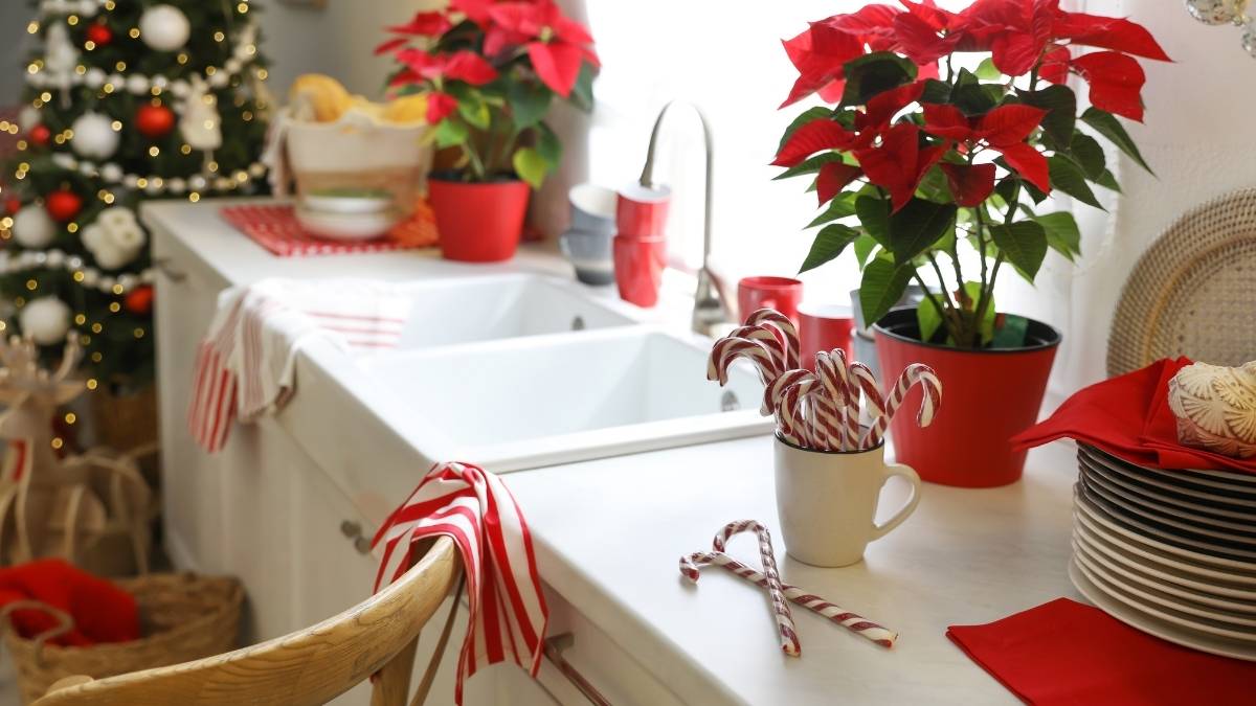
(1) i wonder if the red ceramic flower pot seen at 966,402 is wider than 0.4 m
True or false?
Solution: False.
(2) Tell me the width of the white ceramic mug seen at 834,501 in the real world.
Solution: 0.09 m.
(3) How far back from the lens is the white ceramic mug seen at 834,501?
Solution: 1.55 m.
